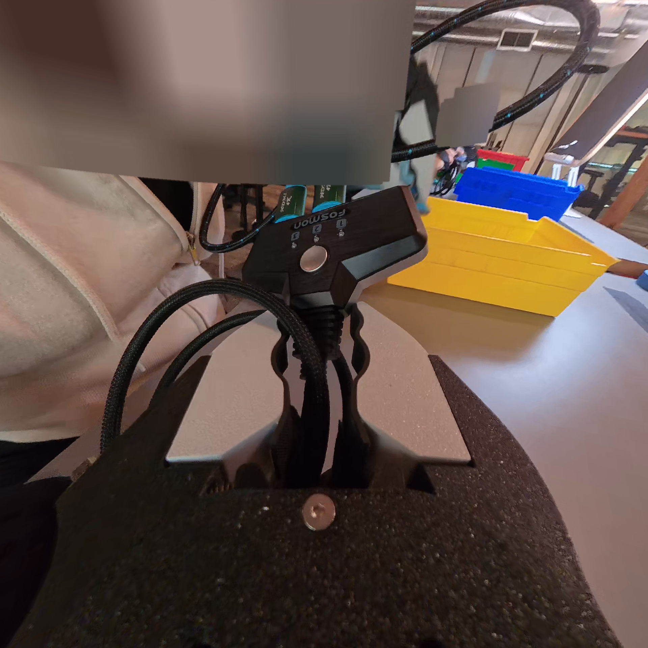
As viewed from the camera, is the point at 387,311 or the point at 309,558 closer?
the point at 309,558

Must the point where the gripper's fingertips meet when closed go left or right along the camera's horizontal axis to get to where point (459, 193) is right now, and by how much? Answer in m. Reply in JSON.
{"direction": "right", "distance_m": 0.415}

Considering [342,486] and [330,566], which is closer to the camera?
[330,566]

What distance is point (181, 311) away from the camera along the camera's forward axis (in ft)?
0.941

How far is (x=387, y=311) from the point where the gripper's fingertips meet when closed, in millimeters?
247

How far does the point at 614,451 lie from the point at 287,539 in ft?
1.099

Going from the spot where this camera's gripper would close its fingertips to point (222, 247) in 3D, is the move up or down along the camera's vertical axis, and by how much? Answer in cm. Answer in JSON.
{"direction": "up", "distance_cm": 6.2}

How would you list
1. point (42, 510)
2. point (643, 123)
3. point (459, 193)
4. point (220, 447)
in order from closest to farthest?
point (220, 447)
point (42, 510)
point (459, 193)
point (643, 123)

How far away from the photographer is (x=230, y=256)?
2045 millimetres

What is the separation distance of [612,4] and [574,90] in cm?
100.6

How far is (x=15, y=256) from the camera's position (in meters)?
0.164

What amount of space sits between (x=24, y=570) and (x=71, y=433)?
14.0 centimetres

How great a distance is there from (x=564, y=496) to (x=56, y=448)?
42.5 centimetres

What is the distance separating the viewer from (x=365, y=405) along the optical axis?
76mm

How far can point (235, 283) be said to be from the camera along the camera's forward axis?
11.2 centimetres

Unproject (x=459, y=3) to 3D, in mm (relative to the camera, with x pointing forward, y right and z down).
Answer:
(4383, 2190, -5172)

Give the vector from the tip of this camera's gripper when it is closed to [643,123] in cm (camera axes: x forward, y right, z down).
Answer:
(433.7, 526.2, -330.5)

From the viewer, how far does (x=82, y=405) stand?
237 millimetres

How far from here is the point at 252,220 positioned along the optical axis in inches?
111.50

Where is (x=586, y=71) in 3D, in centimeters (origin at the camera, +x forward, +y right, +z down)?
(424.6, 409.3, -394.0)

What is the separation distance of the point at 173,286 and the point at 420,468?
12.12 inches

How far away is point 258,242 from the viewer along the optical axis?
142 millimetres

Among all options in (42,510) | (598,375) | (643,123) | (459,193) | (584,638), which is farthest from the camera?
(643,123)

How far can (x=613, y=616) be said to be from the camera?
153 mm

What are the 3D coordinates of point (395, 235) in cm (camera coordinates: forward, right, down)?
(10.7, 2.8, -3.5)

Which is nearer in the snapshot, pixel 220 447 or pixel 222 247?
pixel 220 447

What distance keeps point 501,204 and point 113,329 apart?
3.094ft
